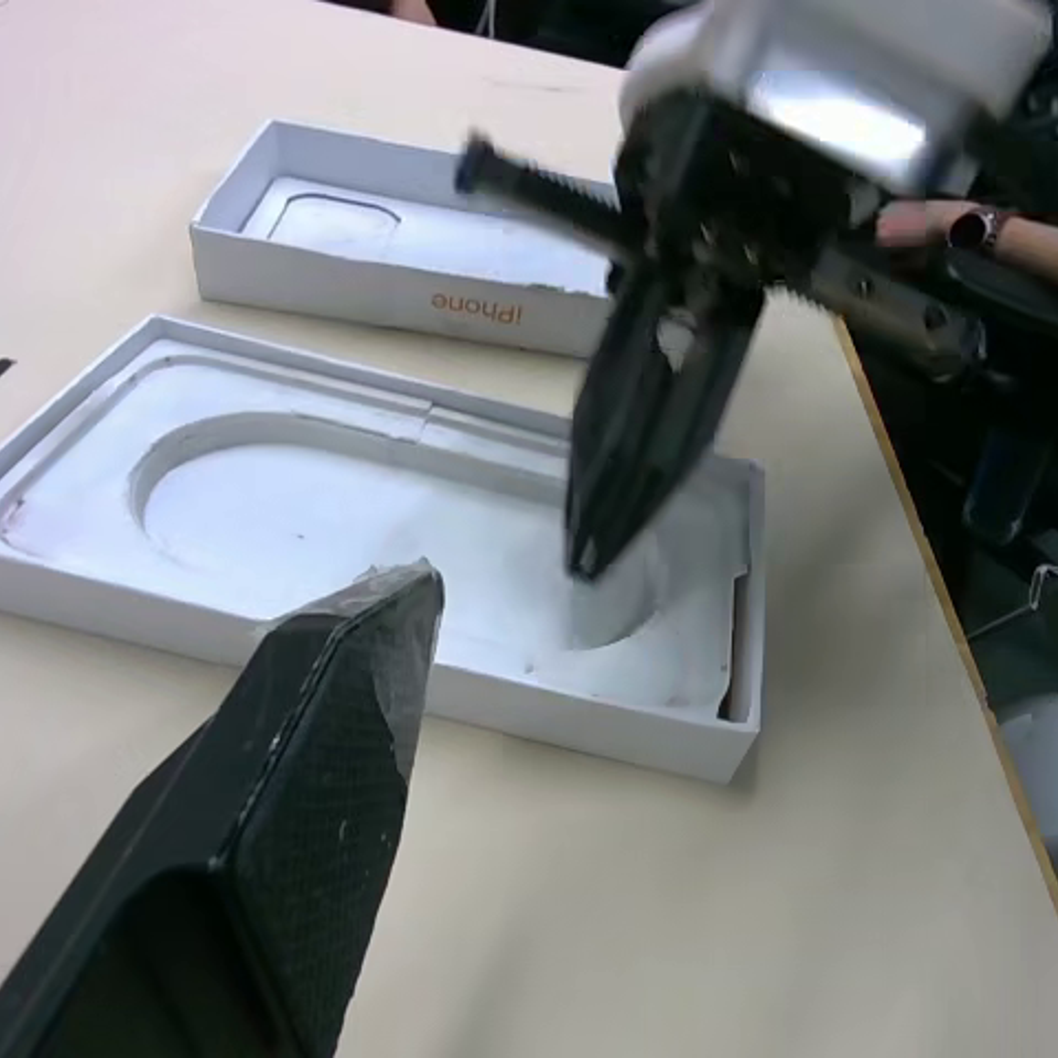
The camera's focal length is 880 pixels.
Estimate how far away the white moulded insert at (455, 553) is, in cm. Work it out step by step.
Physical size ~ 19.6 cm
Endpoints: (2, 445), (763, 627)
Size in the image = sqrt((763 - 2)**2 + (627 - 445)**2) = 782 px
Depth = focal length * physical size / size in the image = 880 * 19.6 / 782 = 22.1 cm
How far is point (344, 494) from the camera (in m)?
0.240
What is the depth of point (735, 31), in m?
0.133
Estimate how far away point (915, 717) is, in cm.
23.8
